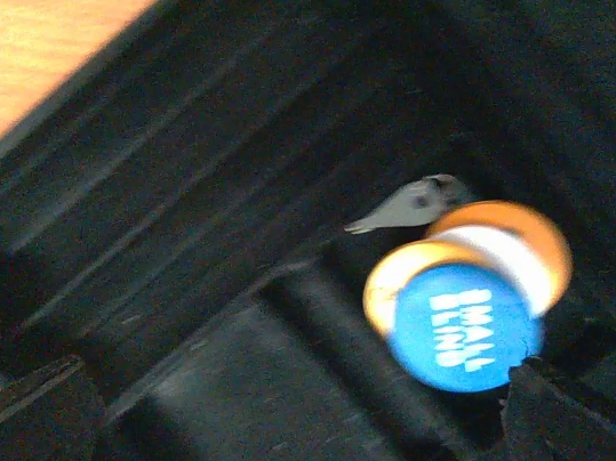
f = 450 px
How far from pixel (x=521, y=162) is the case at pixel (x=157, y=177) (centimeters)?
13.7 cm
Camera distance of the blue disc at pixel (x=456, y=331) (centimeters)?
15.6 cm
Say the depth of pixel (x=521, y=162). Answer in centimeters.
16.5 cm
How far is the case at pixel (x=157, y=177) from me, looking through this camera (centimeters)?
17.0 cm
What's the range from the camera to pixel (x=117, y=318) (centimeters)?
17.3 cm
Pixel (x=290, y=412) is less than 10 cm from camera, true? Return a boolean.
false
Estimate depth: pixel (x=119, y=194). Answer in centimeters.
16.9 cm
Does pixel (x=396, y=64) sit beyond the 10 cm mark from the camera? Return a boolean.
true
